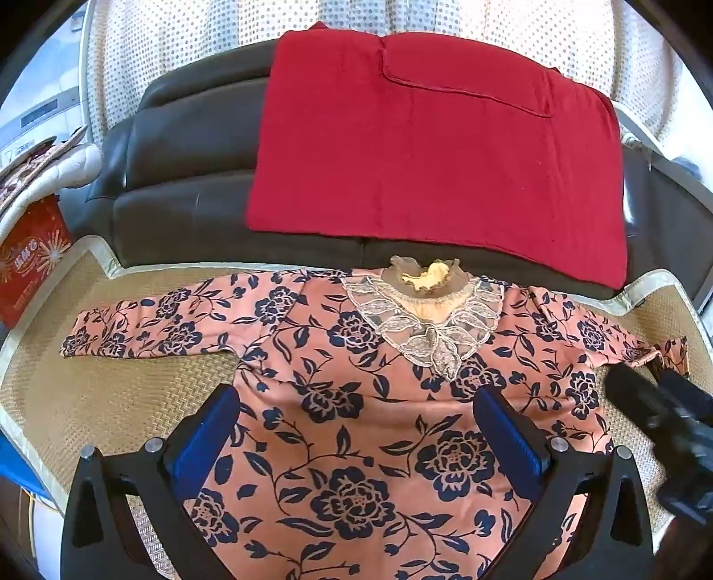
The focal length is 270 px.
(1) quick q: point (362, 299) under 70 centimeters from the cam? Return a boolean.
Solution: True
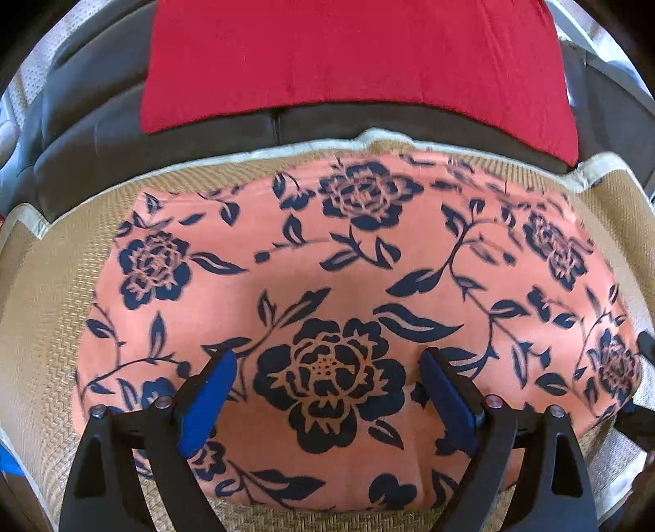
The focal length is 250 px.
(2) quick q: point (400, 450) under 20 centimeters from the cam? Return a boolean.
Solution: True
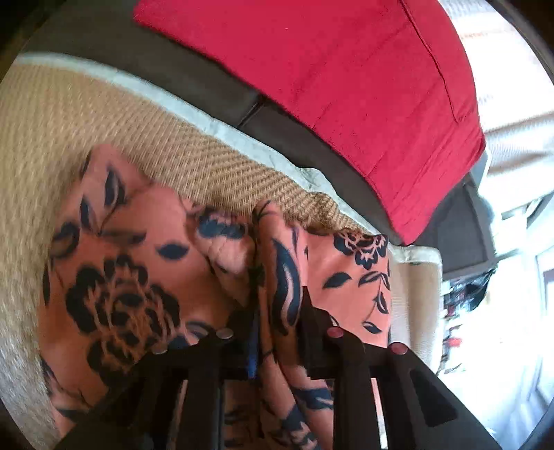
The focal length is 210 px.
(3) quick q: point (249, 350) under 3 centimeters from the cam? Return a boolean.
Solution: False
